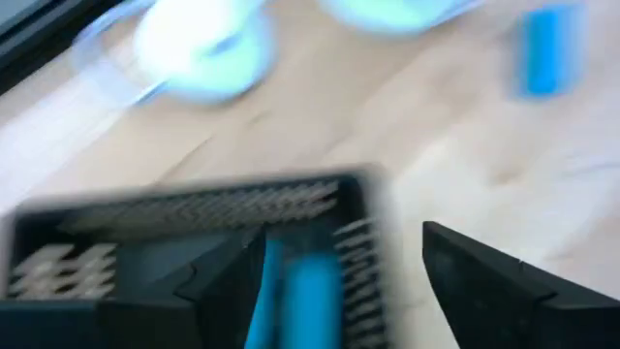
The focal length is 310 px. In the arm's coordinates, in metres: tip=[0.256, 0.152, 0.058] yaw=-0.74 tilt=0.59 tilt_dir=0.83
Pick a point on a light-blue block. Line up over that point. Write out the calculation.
Light-blue block: pixel (310, 290)
Spot straight below the gripper: (332, 240)
Error right in the image ≈ -0.011 m
Error up in the image ≈ -0.024 m
Image right, in the arm's axes = (cos(yaw), sin(yaw)) = (cos(-0.74), sin(-0.74)) = (0.738, -0.674)
Image up, in the arm's axes = (-sin(yaw), cos(yaw)) = (0.674, 0.738)
Move = error right × image right + error up × image up = -0.011 × (0.738, -0.674) + (-0.024) × (0.674, 0.738) = (-0.024, -0.010) m
Target = tip + move = (0.256, 0.152) + (-0.024, -0.010) = (0.232, 0.142) m
Length of the move = √((-0.024)² + (-0.010)²) = 0.026 m
Lined up before moving (within 0.02 m)? 0.026 ≥ 0.02, so no
